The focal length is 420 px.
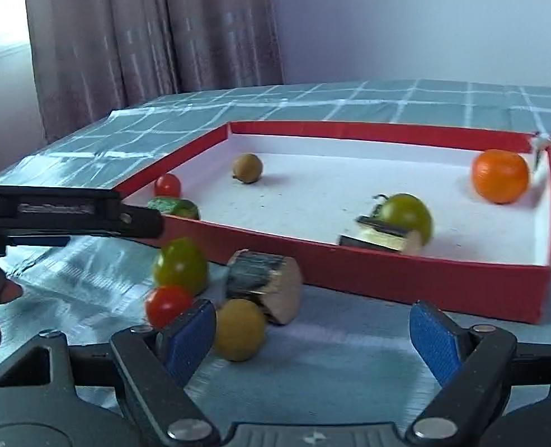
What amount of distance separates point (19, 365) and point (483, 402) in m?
0.092

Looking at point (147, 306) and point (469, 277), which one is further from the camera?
point (147, 306)

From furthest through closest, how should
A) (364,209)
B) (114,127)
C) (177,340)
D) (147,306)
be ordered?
1. (114,127)
2. (364,209)
3. (147,306)
4. (177,340)

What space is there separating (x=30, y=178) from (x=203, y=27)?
2.750 ft

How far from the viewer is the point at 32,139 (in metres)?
0.917

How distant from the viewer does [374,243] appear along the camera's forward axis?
208 millimetres

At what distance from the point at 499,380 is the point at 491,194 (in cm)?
22.9

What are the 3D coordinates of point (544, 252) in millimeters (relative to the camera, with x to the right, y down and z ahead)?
(152, 18, 202)

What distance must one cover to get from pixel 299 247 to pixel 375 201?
4.42 inches

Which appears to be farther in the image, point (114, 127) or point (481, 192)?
point (114, 127)

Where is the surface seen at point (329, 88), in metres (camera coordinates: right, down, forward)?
(0.091, -0.233, 0.690)

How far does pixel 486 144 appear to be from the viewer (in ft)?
1.036

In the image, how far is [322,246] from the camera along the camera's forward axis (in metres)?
0.210

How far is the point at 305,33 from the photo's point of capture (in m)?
1.343

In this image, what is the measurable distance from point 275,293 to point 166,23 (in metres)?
1.150

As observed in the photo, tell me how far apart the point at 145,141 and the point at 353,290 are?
0.448m

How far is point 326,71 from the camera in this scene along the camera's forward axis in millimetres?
1367

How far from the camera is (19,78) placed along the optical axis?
0.889m

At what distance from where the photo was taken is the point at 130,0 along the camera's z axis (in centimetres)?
95.5

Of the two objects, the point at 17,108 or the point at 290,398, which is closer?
the point at 290,398

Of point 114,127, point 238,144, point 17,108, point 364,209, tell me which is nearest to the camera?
point 364,209

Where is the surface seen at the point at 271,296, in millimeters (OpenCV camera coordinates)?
(-2, 35, 197)

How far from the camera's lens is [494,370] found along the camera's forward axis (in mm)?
70
